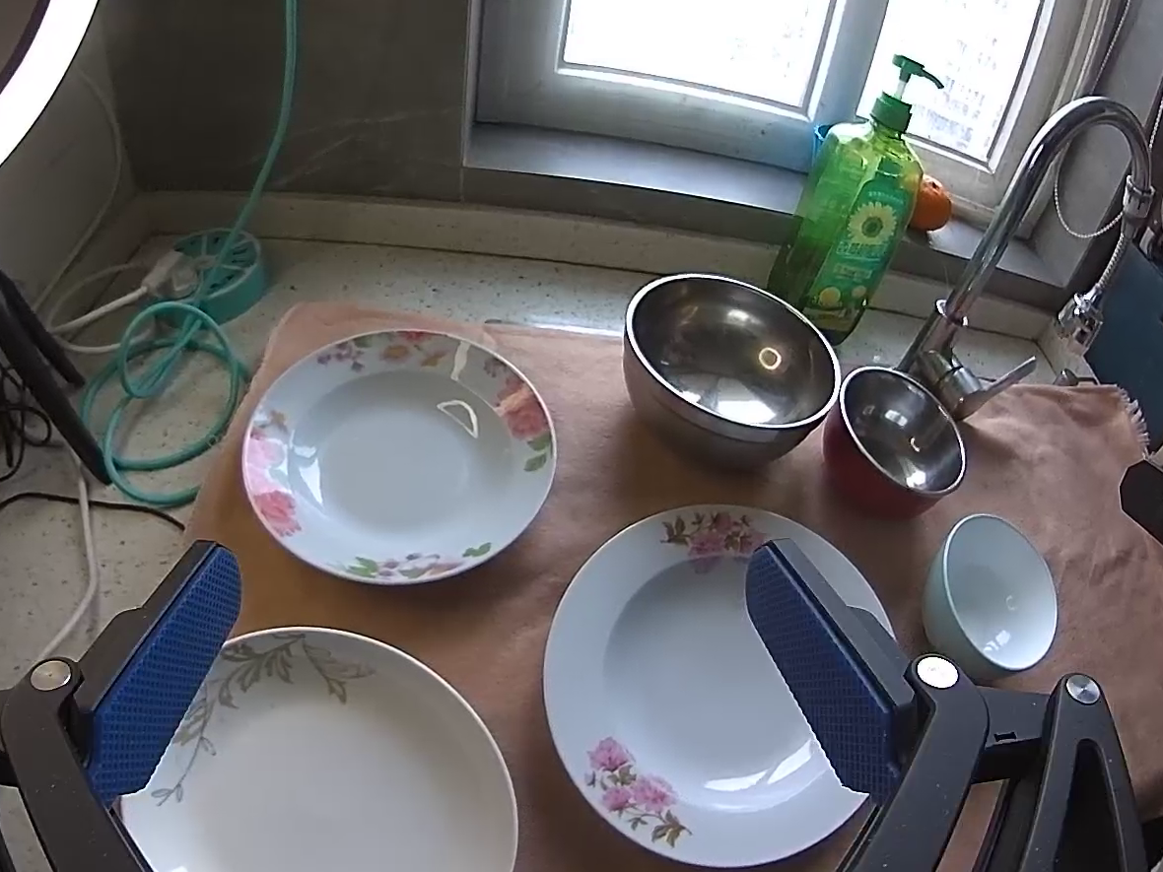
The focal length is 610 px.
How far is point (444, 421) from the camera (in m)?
0.385
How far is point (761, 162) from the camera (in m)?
0.610
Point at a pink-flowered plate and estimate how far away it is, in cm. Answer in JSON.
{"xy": [684, 700], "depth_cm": 26.3}
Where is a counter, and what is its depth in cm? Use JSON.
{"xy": [43, 581], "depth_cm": 30.3}
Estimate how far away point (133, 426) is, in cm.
40.3
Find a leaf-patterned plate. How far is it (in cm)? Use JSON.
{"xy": [319, 818], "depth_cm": 21.5}
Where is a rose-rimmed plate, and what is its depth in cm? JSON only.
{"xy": [398, 453], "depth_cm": 36.6}
